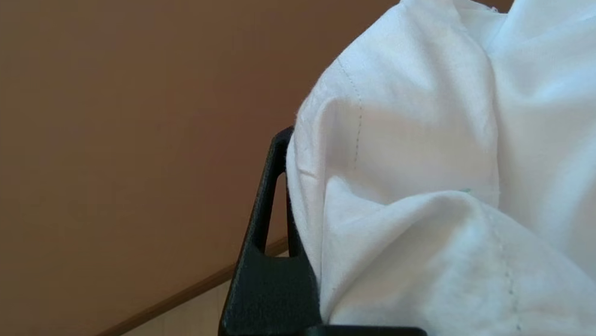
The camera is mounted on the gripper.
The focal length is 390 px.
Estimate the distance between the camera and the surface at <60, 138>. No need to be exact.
The picture puts the surface at <60, 138> at a depth of 68 cm.
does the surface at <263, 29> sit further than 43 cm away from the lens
yep
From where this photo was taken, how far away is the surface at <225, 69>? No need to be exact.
The surface at <225, 69> is at a depth of 67 cm.
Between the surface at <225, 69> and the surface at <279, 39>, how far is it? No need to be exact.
The real-world distance between the surface at <279, 39> and the surface at <225, 69> is approximately 11 cm.
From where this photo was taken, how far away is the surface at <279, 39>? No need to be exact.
The distance from the camera to the surface at <279, 39> is 65 cm.
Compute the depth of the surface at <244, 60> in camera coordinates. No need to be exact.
The picture puts the surface at <244, 60> at a depth of 67 cm.
